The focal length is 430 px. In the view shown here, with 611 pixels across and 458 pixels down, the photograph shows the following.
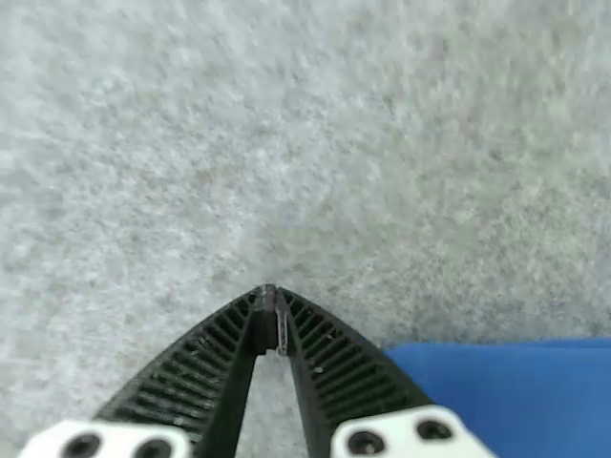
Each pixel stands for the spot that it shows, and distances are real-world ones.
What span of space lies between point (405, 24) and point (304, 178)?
0.05 meters

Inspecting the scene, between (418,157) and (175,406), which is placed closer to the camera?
(175,406)

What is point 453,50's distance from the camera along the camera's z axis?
12.8 centimetres

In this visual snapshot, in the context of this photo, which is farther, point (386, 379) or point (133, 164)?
point (133, 164)

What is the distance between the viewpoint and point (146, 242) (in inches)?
4.92

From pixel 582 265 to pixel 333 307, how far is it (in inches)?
3.16

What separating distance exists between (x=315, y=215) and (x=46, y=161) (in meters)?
0.08

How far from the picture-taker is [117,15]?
118 mm

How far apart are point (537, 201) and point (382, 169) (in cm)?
5.0

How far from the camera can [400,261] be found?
0.13 metres

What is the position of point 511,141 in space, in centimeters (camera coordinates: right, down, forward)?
(6.5, -2.5, 13.2)

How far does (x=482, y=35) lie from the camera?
0.13m

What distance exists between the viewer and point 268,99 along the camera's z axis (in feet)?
0.41

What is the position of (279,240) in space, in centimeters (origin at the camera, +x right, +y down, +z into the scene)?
(-0.5, 0.5, 12.9)

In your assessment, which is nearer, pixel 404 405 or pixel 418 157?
pixel 404 405

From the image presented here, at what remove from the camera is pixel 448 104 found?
0.13 metres

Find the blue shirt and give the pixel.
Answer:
(506, 391)

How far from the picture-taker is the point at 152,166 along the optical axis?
12.3 centimetres
